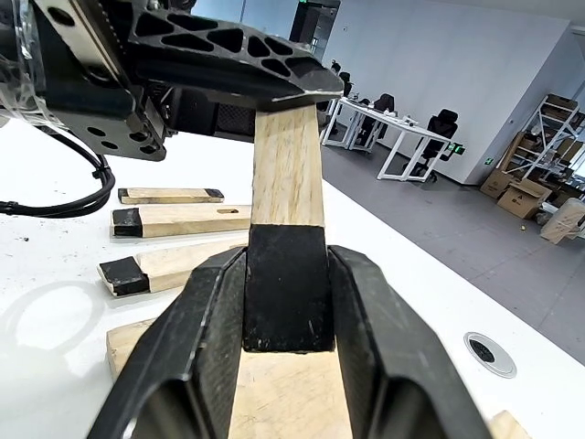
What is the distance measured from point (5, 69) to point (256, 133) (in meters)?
0.089

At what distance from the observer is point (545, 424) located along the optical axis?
10.06 inches

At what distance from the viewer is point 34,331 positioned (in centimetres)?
18.9

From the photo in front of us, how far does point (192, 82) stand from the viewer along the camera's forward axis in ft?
0.323

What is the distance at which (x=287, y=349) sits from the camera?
0.081m

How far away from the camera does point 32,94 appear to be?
9.8cm

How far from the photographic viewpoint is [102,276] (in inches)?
8.76

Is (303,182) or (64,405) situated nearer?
(303,182)

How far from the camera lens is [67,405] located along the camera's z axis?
16.1cm

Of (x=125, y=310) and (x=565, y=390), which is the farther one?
(x=565, y=390)

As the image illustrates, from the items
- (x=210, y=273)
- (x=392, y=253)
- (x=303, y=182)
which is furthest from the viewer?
(x=392, y=253)

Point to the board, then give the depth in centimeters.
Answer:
[284,402], 17.5 centimeters

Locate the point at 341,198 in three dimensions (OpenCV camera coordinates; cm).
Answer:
(10.9, -8.3, 57.9)

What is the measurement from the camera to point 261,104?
0.111m

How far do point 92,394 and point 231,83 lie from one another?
19.4cm

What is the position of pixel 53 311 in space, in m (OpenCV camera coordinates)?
(-0.174, 0.055, 0.205)

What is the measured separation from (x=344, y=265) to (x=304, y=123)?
0.066 metres

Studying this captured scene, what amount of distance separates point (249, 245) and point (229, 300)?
25 millimetres
